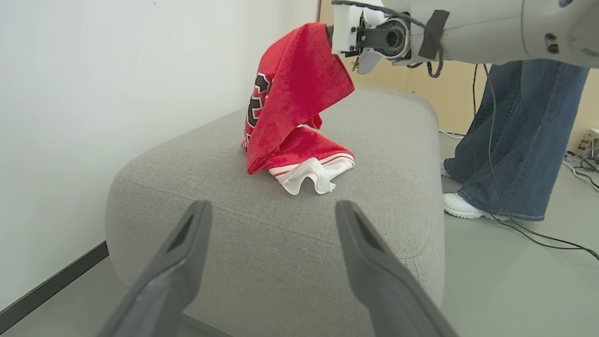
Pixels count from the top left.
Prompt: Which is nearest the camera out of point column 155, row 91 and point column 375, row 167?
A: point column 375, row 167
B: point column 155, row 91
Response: A

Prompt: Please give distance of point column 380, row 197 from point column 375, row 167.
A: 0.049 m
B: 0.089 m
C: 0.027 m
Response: B

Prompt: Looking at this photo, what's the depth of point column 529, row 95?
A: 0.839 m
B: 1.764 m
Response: A

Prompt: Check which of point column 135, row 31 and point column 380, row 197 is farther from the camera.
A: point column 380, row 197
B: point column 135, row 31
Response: B

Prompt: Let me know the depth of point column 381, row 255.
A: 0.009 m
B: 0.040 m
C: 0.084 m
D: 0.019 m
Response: C

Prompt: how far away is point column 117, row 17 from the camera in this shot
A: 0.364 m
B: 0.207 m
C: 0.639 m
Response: C

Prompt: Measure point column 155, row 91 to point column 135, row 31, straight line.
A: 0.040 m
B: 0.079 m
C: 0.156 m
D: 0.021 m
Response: C

